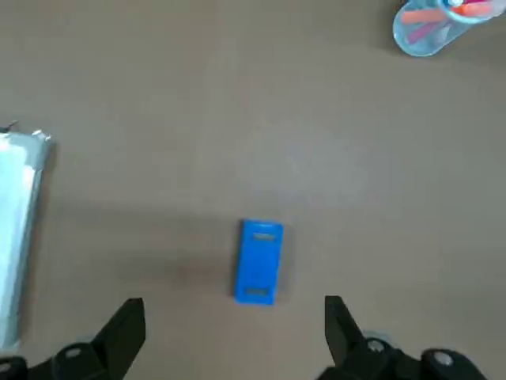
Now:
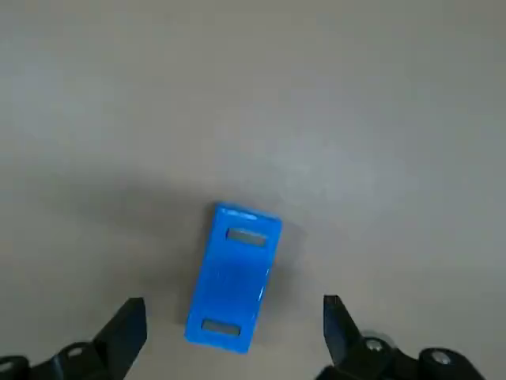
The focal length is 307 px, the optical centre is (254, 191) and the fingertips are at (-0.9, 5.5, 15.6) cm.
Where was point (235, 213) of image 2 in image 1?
[254, 224]
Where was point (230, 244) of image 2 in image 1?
[254, 242]
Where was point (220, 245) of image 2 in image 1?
[248, 244]
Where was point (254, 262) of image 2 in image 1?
[269, 252]
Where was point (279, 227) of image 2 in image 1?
[282, 230]
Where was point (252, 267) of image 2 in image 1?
[269, 255]
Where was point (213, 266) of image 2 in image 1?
[245, 258]
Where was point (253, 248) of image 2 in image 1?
[268, 243]
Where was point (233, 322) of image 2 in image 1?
[262, 287]
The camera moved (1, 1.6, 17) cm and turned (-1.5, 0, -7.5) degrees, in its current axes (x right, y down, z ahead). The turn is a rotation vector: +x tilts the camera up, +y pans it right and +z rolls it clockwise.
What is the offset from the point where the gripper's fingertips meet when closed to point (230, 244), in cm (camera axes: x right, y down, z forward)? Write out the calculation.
Same point in image 1: (254, 242)
Lens distortion: small
With the camera's turn undone = (254, 242) rotated by (1.5, 0, 7.5) degrees = (248, 233)
Disparity in x = 248 − 230 = 18 px
Pixels from centre = 248 − 254 = -6 px
Depth = (focal length × move right − pixels from centre × move ahead) ÷ disparity = (307 × 1 − (-6) × 17) ÷ 18 = (307 − (-102)) ÷ 18 = 409 ÷ 18 = 22.7 cm
Right of the camera = (x − centre x) × depth ÷ focal length = (230 − 254) × 22.7 ÷ 307 = -1.8 cm
Down from the camera = (y − centre y) × depth ÷ focal length = (244 − 191) × 22.7 ÷ 307 = 3.9 cm
From the fingertips = (right, down, depth) − fingertips = (-1.8, 3.9, 22.7) − (-0.9, 5.5, 15.6) = (-0.9, -1.6, 7.1) cm
Between the fingers? no
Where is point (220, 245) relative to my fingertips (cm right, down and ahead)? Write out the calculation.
Same point in image 1: (248, 244)
Lens distortion: small
With the camera's turn undone = (248, 244) rotated by (1.5, 0, 7.5) degrees = (242, 235)
Disparity in x = 242 − 220 = 22 px
Pixels from centre = 242 − 254 = -12 px
Depth = (focal length × move right − pixels from centre × move ahead) ÷ disparity = (307 × 1 − (-12) × 17) ÷ 22 = (307 − (-204)) ÷ 22 = 511 ÷ 22 = 23.2 cm
Right of the camera = (x − centre x) × depth ÷ focal length = (220 − 254) × 23.2 ÷ 307 = -2.6 cm
Down from the camera = (y − centre y) × depth ÷ focal length = (245 − 191) × 23.2 ÷ 307 = 4.1 cm
From the fingertips = (right, down, depth) − fingertips = (-2.6, 4.1, 23.2) − (-0.9, 5.5, 15.6) = (-1.7, -1.4, 7.6) cm
Between the fingers? no
